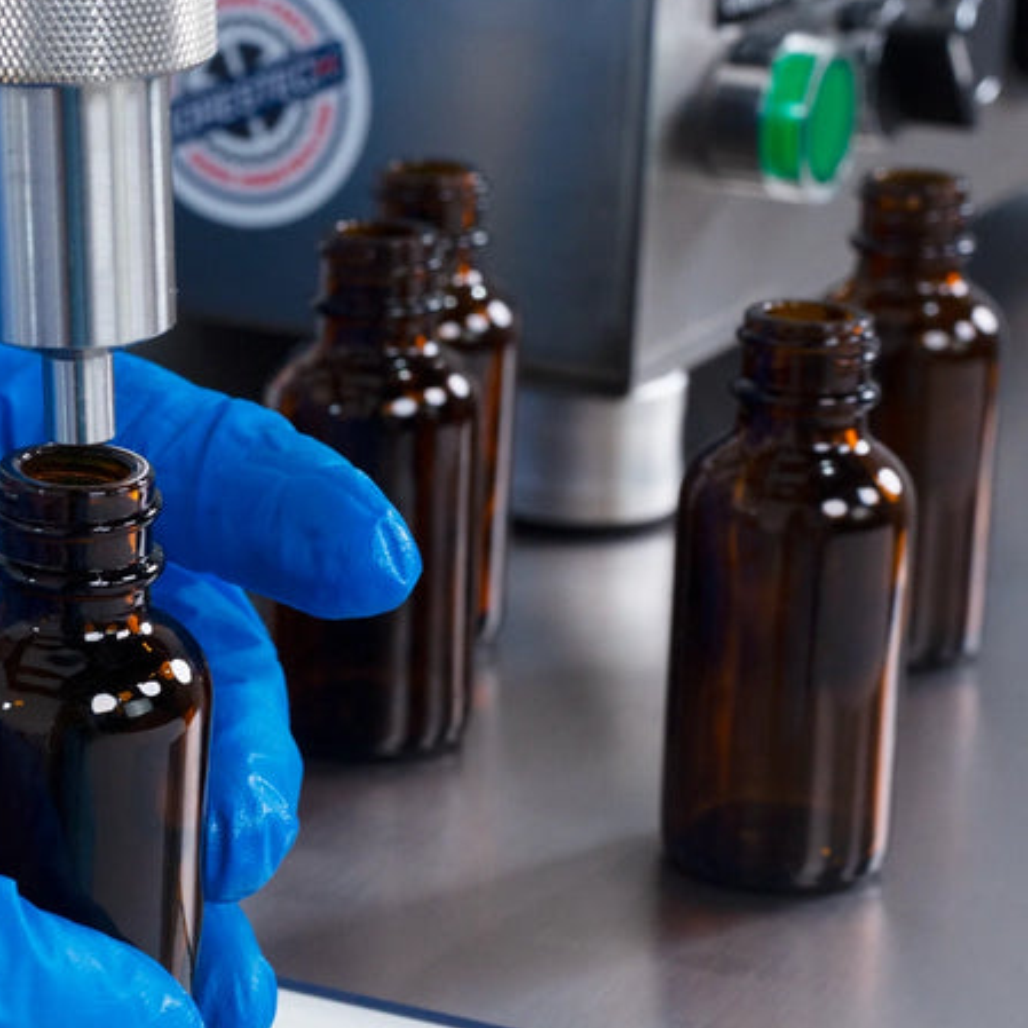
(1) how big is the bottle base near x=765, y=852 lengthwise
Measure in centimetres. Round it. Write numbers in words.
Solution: Three centimetres.
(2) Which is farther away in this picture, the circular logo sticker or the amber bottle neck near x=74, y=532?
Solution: The circular logo sticker.
